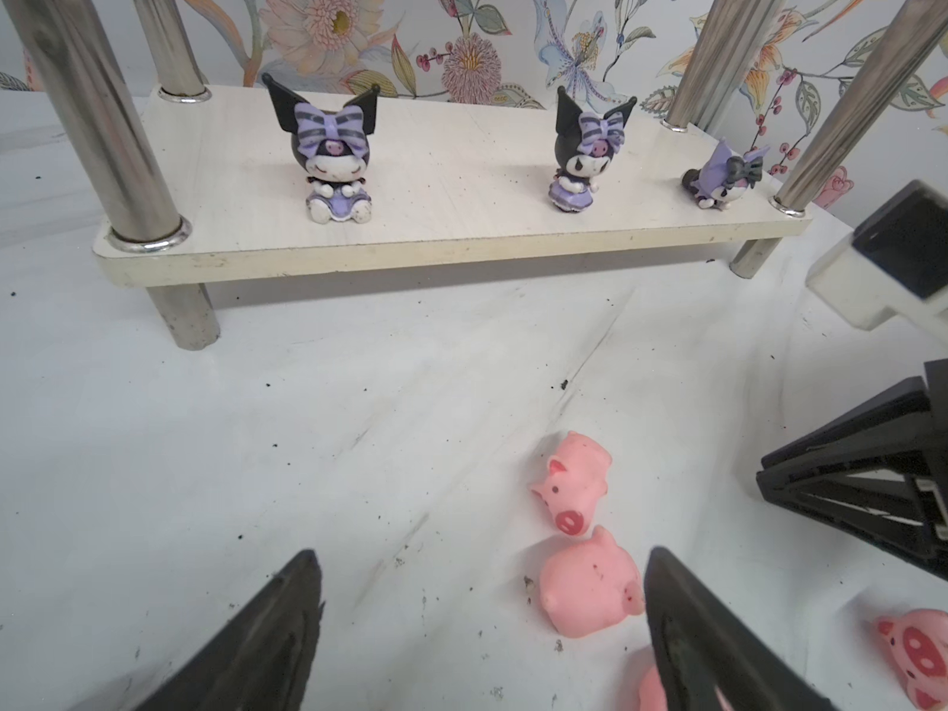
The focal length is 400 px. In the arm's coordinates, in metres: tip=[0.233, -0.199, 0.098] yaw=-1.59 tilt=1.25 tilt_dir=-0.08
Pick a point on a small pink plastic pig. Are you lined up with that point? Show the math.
Small pink plastic pig: at (575, 484)
Where the gripper would land if it went straight down: (436, 652)
Offset right in the picture ≈ 0.056 m
Offset up in the picture ≈ 0.056 m
Picture right, in the arm's axes = (cos(yaw), sin(yaw)) = (cos(-1.59), sin(-1.59)) = (-0.019, -1.000)
Picture up, in the arm's axes = (-sin(yaw), cos(yaw)) = (1.000, -0.019)
Move = offset right × picture right + offset up × picture up = 0.056 × (-0.019, -1.000) + 0.056 × (1.000, -0.019) = (0.055, -0.057) m
New position = tip + move = (0.233, -0.199) + (0.055, -0.057) = (0.288, -0.256) m
Distance to move = √(0.055² + (-0.057)²) = 0.079 m
Lined up (within 0.02 m)? 0.079 ≥ 0.02, so no
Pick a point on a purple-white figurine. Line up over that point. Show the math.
Purple-white figurine: at (330, 134)
Where the gripper would land if it went straight down: (436, 652)
Offset right in the picture ≈ -0.075 m
Offset up in the picture ≈ 0.164 m
Picture right, in the arm's axes = (cos(yaw), sin(yaw)) = (cos(-1.59), sin(-1.59)) = (-0.019, -1.000)
Picture up, in the arm's axes = (-sin(yaw), cos(yaw)) = (1.000, -0.019)
Move = offset right × picture right + offset up × picture up = -0.075 × (-0.019, -1.000) + 0.164 × (1.000, -0.019) = (0.165, 0.072) m
New position = tip + move = (0.233, -0.199) + (0.165, 0.072) = (0.398, -0.127) m
Distance to move = √(0.165² + 0.072²) = 0.180 m
Lined up already (within 0.02 m)? 0.180 ≥ 0.02, so no
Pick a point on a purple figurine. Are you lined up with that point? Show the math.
Purple figurine: at (729, 173)
Where the gripper would land if it went straight down: (436, 652)
Offset right in the picture ≈ 0.181 m
Offset up in the picture ≈ 0.256 m
Picture right, in the arm's axes = (cos(yaw), sin(yaw)) = (cos(-1.59), sin(-1.59)) = (-0.019, -1.000)
Picture up, in the arm's axes = (-sin(yaw), cos(yaw)) = (1.000, -0.019)
Move = offset right × picture right + offset up × picture up = 0.181 × (-0.019, -1.000) + 0.256 × (1.000, -0.019) = (0.253, -0.186) m
New position = tip + move = (0.233, -0.199) + (0.253, -0.186) = (0.486, -0.385) m
Distance to move = √(0.253² + (-0.186)²) = 0.314 m
Lined up (within 0.02 m)? 0.314 ≥ 0.02, so no
